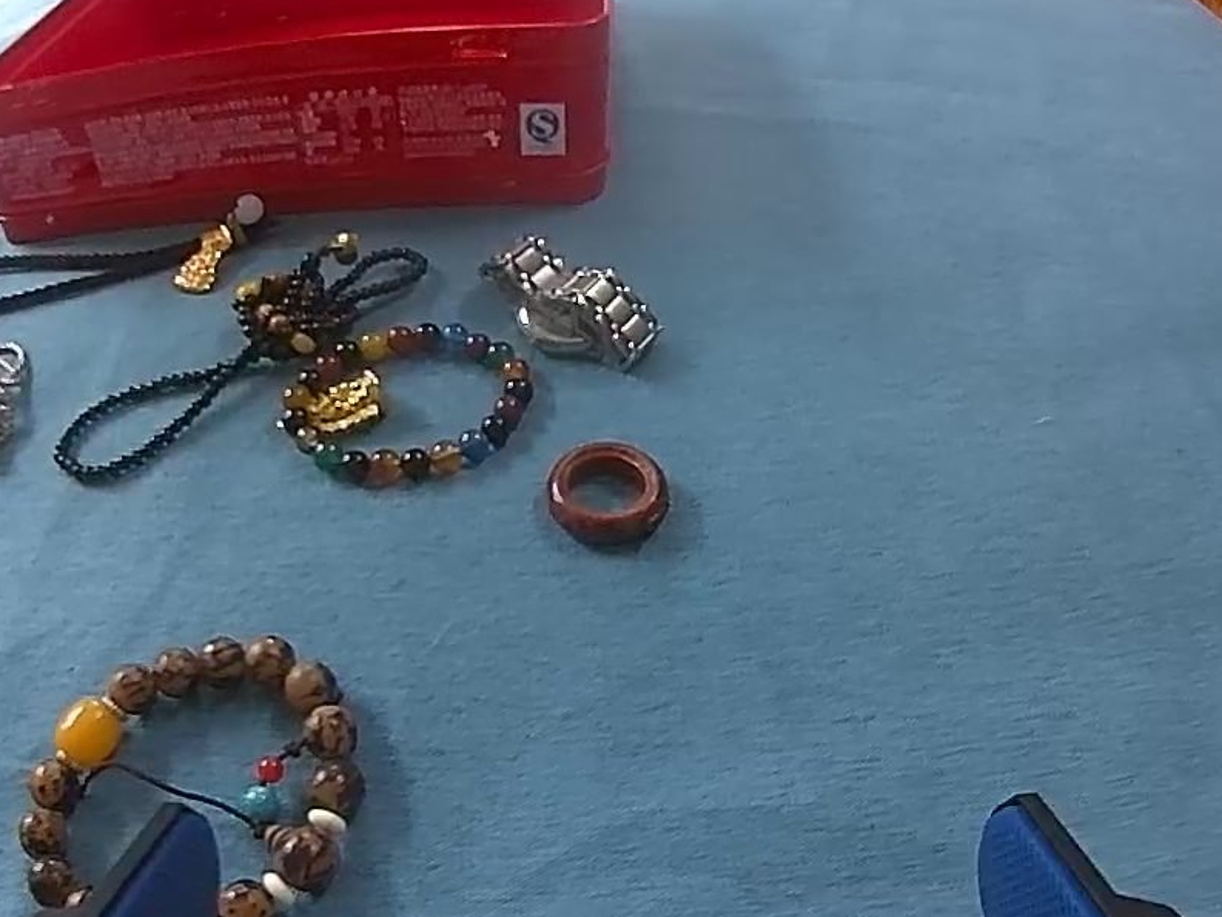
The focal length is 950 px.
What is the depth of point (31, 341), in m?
0.275
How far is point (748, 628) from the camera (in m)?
0.215
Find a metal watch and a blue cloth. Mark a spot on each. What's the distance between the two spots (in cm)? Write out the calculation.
Metal watch: at (577, 304), depth ≈ 26.0 cm
Blue cloth: at (985, 412), depth ≈ 26.2 cm
Offset in the image plane ≈ 12.4 cm
Depth offset = 26.2 - 26.0 = 0.2 cm
Distance = √(offset in the image plane² + depth offset²) = √(12.4² + 0.2²) = 12.4 cm
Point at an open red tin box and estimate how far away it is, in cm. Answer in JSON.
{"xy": [292, 134], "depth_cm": 29.5}
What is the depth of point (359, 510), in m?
0.233
